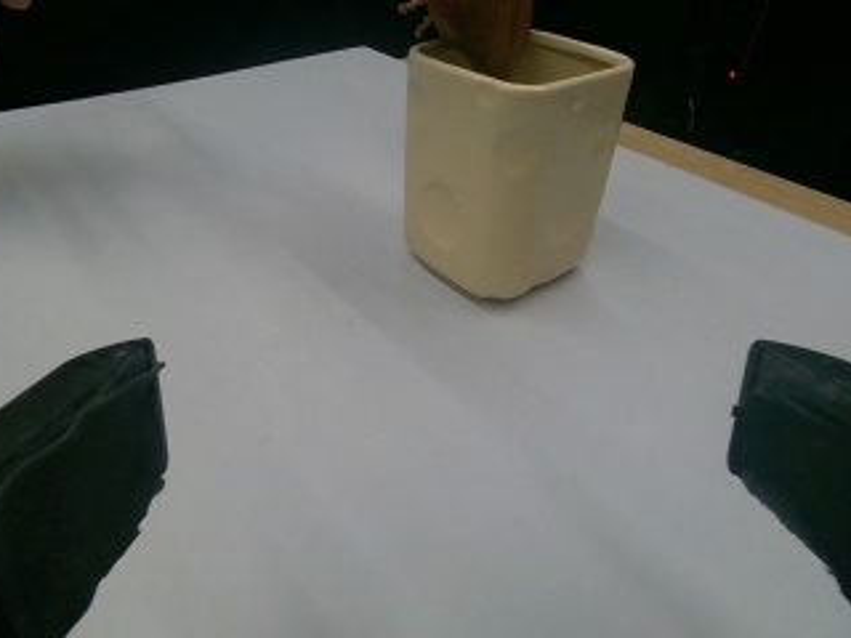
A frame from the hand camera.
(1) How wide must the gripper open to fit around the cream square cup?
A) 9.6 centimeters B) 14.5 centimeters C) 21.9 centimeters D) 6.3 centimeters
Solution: A
